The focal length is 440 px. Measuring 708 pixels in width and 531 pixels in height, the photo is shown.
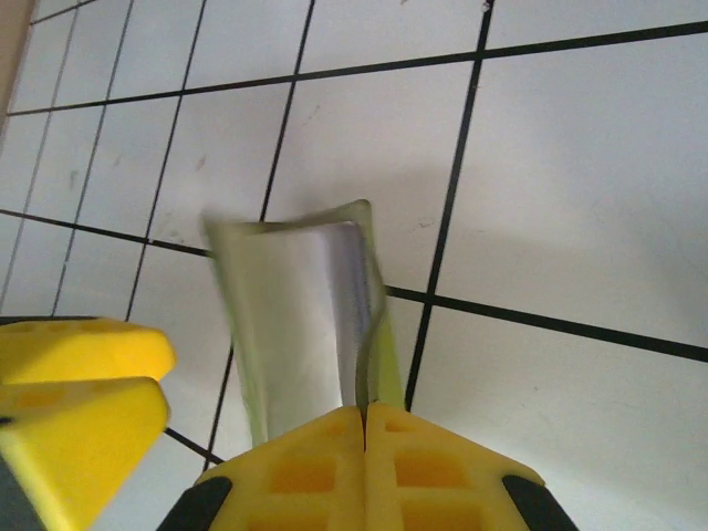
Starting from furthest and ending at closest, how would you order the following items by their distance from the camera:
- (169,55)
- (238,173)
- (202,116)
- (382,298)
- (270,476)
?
1. (169,55)
2. (202,116)
3. (238,173)
4. (382,298)
5. (270,476)

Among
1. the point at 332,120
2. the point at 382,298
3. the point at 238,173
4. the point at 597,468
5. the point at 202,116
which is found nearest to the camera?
the point at 597,468

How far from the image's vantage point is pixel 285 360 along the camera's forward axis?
19.9 centimetres

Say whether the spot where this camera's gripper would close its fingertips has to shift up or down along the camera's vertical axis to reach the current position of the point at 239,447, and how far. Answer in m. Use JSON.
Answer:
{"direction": "down", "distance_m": 0.051}

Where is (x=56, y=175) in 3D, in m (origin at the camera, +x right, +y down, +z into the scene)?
(-0.250, -0.080, 0.364)

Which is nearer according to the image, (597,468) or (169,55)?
(597,468)

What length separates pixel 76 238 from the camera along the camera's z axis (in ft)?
1.078

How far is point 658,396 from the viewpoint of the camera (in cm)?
12.6

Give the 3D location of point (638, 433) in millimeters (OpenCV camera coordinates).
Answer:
(84, 48, 127)

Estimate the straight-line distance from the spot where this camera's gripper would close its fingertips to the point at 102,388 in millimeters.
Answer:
71

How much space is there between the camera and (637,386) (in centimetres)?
12.9

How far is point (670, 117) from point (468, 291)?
0.274 ft

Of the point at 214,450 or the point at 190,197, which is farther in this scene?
the point at 190,197

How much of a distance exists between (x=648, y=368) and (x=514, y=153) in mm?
84

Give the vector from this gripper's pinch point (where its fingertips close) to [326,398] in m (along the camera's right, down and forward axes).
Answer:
(-0.013, 0.020, 0.092)

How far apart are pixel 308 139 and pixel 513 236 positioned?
0.113 metres

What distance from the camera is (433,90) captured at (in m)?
0.182

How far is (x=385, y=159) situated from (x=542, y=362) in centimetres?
10.3

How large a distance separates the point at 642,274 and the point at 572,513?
0.076 meters

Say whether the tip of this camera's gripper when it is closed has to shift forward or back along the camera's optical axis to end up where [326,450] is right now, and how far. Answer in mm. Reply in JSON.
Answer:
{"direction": "back", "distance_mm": 22}

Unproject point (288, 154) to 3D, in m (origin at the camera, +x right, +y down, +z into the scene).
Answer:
(-0.033, -0.059, 0.222)

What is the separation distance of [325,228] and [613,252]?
112 mm

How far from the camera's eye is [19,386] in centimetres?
11.3

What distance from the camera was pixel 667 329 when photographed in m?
0.127

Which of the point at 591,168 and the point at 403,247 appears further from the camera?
the point at 403,247

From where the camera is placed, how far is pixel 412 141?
0.184 m

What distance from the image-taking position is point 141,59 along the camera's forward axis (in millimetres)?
320
